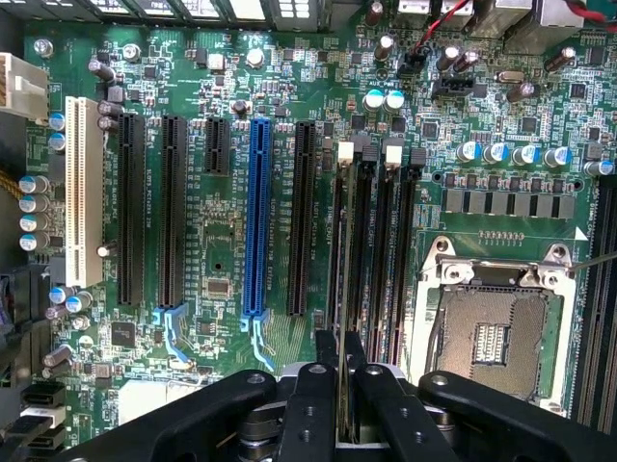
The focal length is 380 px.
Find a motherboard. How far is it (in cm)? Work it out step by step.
Pixel: (249, 192)
Edges: (24, 235), (595, 214)
Span in pixels = √((595 − 24)² + (235 − 214)²) = 571 px
True span ≈ 27.1 cm
Depth = focal length × true span / span in pixels = 380 × 27.1 / 571 = 18.0 cm
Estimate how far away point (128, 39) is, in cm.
17.7
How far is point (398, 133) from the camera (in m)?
0.178
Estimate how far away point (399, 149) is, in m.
0.160
